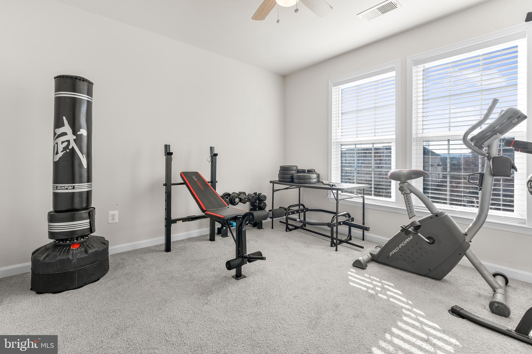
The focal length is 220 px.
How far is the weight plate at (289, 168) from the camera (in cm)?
320.0
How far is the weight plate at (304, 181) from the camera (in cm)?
311.3
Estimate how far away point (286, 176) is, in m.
3.234
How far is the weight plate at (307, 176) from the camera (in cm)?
306.0
